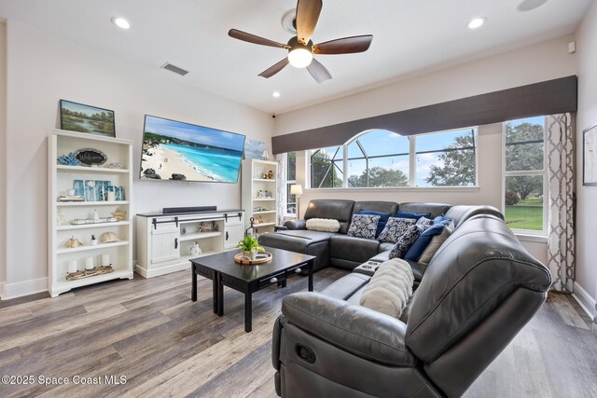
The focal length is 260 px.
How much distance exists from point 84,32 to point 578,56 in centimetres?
564

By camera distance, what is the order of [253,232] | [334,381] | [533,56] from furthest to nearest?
1. [253,232]
2. [533,56]
3. [334,381]

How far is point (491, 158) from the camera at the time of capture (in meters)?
3.56

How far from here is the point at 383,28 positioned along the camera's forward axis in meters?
2.85

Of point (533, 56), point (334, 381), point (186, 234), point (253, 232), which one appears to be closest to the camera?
point (334, 381)

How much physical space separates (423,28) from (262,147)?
3.66m

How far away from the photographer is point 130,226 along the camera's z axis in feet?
11.3

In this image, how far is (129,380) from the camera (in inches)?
63.6

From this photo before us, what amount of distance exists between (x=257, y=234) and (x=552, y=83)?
4975 mm

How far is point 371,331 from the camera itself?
1.02 m

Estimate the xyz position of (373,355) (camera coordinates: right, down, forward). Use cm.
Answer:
(29, 60, 99)

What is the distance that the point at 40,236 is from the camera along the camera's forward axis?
119 inches

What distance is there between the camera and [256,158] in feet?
18.0

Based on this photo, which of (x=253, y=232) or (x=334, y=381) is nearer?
(x=334, y=381)

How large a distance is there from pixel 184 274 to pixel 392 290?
125 inches

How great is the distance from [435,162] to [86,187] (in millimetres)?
4968

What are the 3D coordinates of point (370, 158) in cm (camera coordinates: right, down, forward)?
(135, -75, 482)

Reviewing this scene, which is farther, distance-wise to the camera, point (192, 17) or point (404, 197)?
point (404, 197)

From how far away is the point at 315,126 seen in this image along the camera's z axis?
17.3 ft

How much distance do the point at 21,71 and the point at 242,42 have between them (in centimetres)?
249

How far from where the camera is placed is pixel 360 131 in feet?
15.2

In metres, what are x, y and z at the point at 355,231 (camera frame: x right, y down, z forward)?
(0.90, 0.51, 4.03)

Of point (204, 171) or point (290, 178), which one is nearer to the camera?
point (204, 171)
